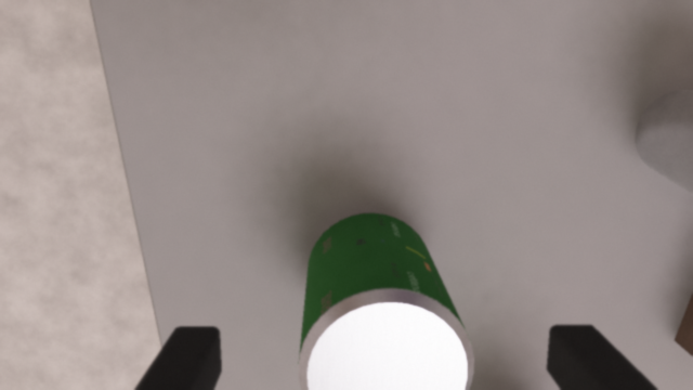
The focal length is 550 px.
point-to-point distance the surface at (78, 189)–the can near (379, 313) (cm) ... 93.1
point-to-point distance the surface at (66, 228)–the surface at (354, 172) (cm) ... 88.1
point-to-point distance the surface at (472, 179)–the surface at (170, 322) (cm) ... 20.3
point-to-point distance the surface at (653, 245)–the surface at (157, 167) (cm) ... 29.8
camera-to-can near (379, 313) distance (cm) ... 21.8
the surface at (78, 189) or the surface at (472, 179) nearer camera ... surface at (472, 179)
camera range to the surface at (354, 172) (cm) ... 31.5
